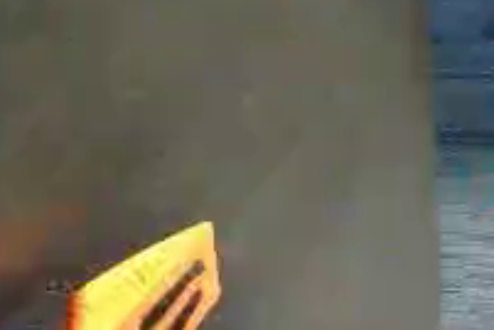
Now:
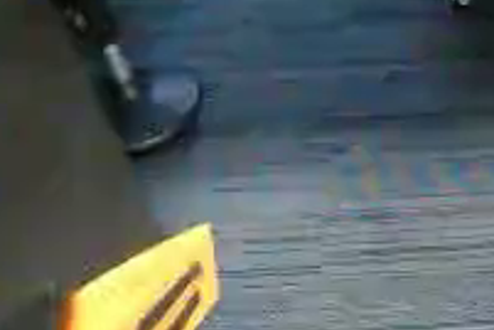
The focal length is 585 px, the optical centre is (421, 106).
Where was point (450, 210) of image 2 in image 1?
out of view
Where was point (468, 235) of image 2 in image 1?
out of view
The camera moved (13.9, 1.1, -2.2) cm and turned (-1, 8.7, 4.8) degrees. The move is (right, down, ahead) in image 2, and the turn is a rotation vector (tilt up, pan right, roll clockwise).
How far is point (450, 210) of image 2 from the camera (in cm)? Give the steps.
Match in image 1: out of view, so can't triangulate
Depth: about 126.9 cm
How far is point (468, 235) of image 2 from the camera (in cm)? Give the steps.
Match in image 1: out of view, so can't triangulate
Depth: about 122.0 cm
